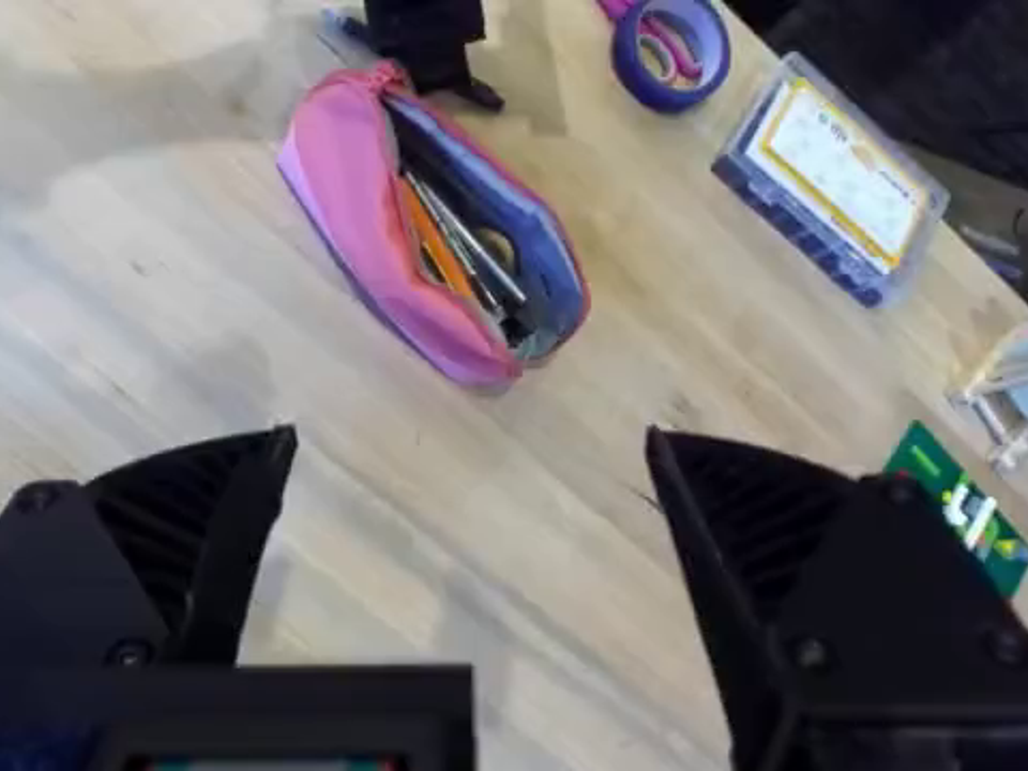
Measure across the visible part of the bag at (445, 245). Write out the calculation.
True span ~ 22.5 cm
Endpoints: (297, 108), (555, 347)
Apparent span = sqrt((555 - 297)**2 + (347 - 108)**2) = 352 px
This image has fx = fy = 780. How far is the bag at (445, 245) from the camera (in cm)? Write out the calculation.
Distance = focal length * true span / apparent span = 780 * 22.5 / 352 = 49.9 cm
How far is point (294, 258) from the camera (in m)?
0.512
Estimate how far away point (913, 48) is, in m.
2.111
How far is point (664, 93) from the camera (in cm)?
62.2
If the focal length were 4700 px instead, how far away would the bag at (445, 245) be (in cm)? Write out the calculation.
Distance = focal length * true span / apparent span = 4700 * 22.5 / 352 = 300.4 cm
